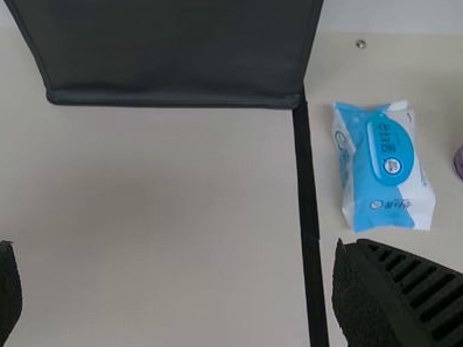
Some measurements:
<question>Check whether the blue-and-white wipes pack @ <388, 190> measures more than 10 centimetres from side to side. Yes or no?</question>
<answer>no</answer>
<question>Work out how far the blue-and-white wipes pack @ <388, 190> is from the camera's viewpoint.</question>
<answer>44.1 centimetres from the camera.</answer>
